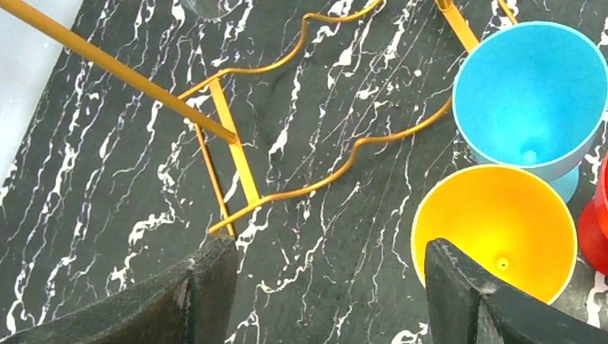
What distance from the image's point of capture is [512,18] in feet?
1.447

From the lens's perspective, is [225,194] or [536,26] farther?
[225,194]

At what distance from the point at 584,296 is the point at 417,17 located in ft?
0.982

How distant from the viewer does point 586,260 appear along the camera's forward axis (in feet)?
1.195

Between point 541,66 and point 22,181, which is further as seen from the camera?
point 22,181

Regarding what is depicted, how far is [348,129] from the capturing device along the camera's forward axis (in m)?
0.488

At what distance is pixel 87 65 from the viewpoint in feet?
2.234

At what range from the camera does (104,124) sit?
2.095 ft

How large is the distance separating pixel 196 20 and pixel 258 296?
0.343 m

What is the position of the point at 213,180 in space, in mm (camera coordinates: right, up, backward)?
(-95, -9, -539)

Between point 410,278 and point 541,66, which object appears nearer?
point 541,66

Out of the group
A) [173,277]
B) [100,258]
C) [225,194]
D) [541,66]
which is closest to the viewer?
[173,277]

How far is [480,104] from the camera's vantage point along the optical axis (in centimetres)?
30.7

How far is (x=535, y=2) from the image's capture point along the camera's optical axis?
1.442ft

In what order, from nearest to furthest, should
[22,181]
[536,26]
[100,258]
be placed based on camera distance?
[536,26] < [100,258] < [22,181]

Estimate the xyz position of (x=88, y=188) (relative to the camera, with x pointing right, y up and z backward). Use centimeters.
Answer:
(-25.6, -2.0, -62.0)

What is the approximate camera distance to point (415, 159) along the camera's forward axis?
17.68 inches

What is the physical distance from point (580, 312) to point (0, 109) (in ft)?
2.367

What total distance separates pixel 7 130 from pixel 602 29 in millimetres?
716

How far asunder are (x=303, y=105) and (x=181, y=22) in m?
0.218

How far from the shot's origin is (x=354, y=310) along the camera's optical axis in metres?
0.436

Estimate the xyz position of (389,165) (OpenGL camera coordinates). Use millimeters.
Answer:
(80, 6, -459)

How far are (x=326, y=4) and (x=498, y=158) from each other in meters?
0.288
